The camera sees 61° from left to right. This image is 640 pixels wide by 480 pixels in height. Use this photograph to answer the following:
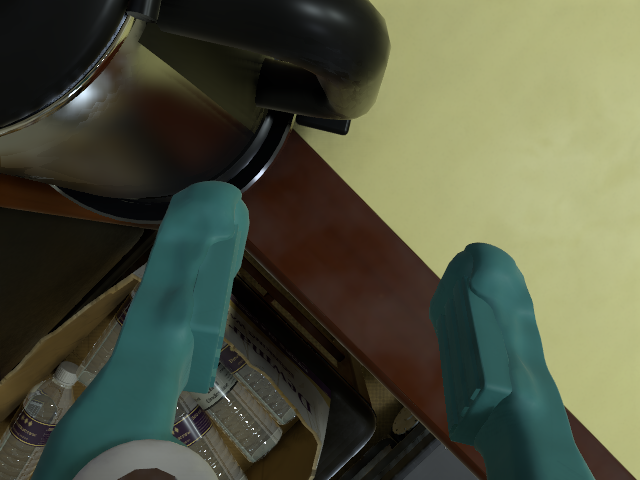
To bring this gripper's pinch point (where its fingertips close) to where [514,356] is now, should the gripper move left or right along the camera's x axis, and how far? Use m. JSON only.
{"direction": "right", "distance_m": 0.029}

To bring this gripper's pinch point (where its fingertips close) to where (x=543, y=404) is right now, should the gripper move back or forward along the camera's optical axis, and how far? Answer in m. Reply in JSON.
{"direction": "back", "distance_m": 0.032}

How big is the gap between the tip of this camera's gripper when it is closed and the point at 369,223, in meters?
0.22

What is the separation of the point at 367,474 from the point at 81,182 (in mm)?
1068

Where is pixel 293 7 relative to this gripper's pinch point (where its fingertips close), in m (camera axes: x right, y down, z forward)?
(-0.012, -0.062, 0.014)

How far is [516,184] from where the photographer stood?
343 mm

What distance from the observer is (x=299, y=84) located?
10.00 inches

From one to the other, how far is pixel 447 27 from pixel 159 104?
0.22 meters

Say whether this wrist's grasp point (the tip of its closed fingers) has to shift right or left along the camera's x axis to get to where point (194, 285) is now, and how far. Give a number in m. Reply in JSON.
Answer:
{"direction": "left", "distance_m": 0.027}

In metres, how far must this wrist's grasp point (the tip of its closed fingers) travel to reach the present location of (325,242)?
0.22

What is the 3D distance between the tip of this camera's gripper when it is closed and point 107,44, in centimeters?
7.9

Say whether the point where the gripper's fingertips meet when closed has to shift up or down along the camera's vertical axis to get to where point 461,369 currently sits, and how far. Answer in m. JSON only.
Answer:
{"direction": "down", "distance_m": 0.020}

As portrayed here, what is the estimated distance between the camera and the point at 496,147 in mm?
341

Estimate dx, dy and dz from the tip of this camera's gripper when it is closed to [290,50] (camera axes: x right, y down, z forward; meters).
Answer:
(-0.013, -0.054, 0.021)

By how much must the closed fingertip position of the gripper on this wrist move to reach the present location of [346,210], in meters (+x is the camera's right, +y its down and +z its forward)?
(0.011, -0.022, 0.220)

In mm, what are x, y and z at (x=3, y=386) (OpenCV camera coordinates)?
(-377, 175, 652)

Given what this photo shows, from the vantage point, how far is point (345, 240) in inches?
13.57

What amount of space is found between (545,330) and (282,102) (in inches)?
8.85

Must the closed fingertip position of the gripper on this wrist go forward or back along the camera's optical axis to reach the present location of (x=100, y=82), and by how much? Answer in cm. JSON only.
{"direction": "forward", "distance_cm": 2.1}

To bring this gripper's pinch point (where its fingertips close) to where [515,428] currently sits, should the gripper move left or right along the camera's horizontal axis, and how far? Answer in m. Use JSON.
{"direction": "right", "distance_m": 0.026}
